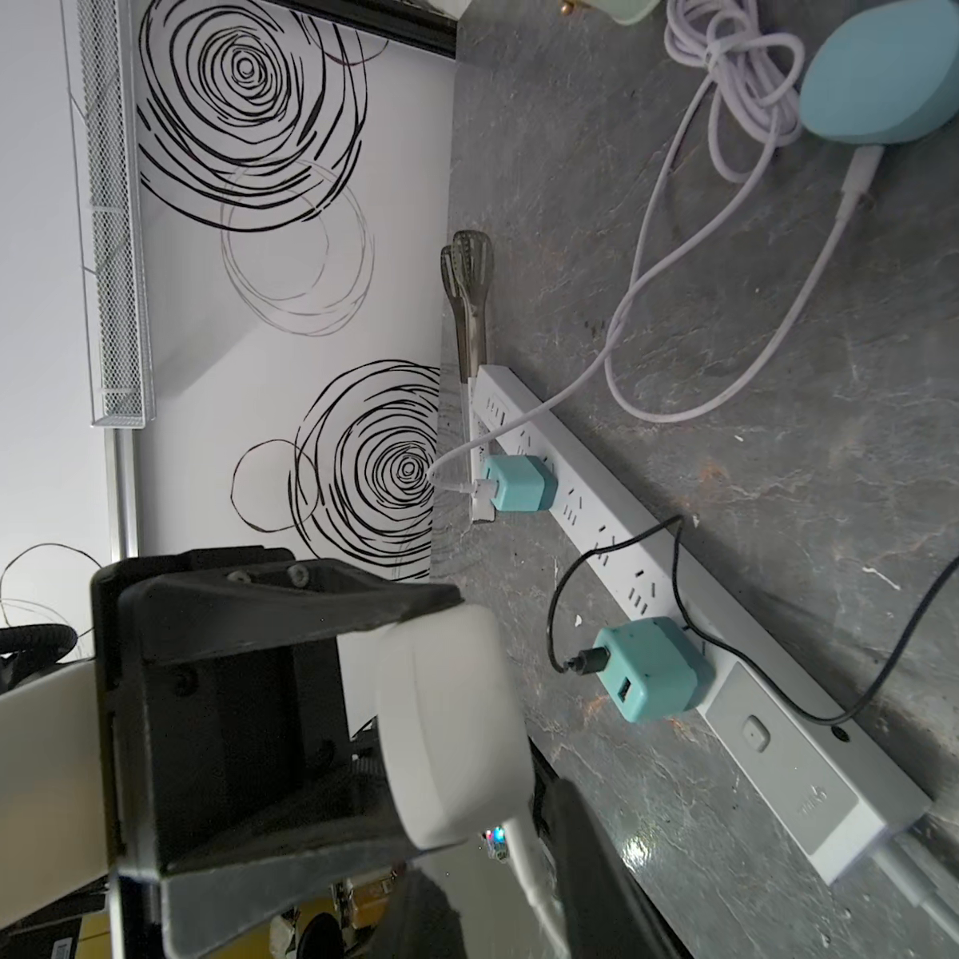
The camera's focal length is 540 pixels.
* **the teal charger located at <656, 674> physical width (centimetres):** 6
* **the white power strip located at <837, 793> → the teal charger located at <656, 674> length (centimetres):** 9
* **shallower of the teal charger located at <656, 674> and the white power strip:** white power strip
